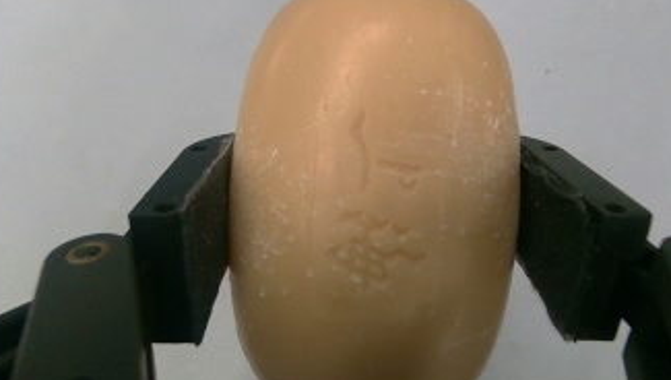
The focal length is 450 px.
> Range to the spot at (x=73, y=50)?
18.6 centimeters
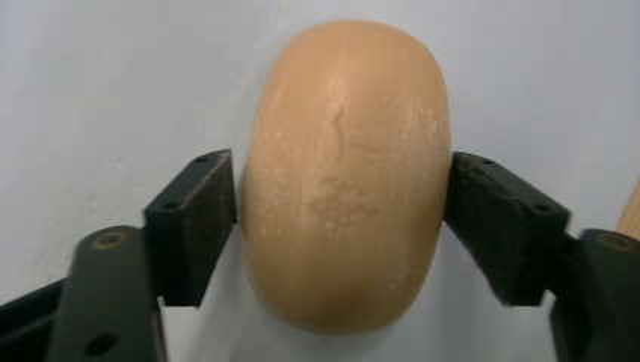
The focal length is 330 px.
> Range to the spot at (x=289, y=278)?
8.5 centimeters
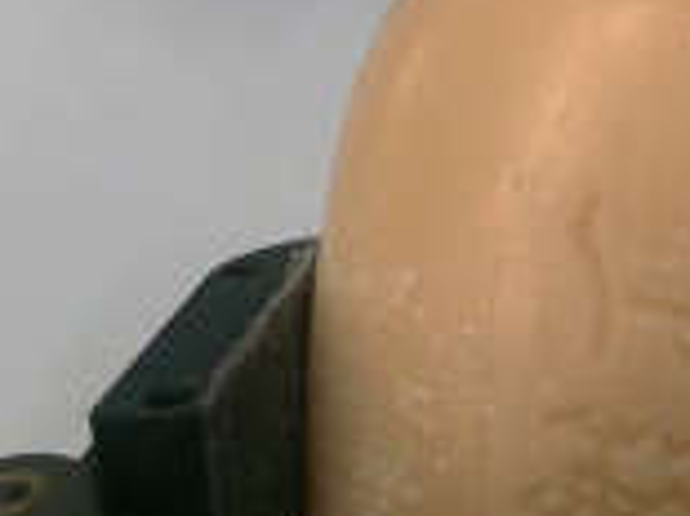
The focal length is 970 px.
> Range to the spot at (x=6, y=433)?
20.0 centimeters
